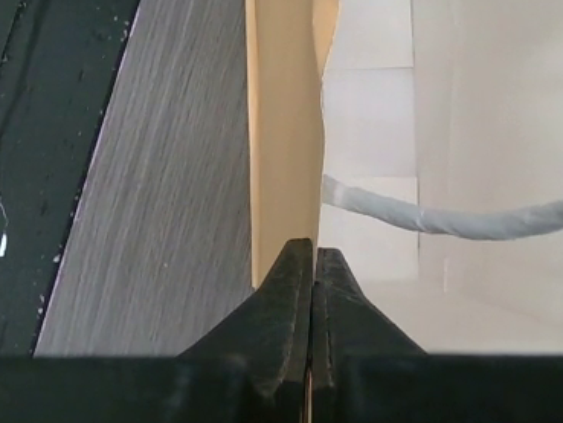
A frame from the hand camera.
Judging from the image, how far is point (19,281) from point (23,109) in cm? ~9.8 centimeters.
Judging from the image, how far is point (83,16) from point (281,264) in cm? ~28.3 centimeters.
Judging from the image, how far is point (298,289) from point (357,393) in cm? ~7.5 centimeters.
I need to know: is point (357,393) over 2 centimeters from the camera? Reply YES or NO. YES.
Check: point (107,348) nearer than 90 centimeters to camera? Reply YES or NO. YES.
